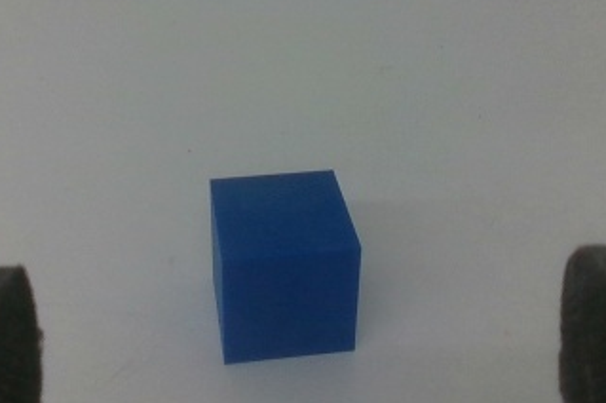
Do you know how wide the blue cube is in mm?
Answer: 53 mm
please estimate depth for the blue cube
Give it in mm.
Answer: 311 mm
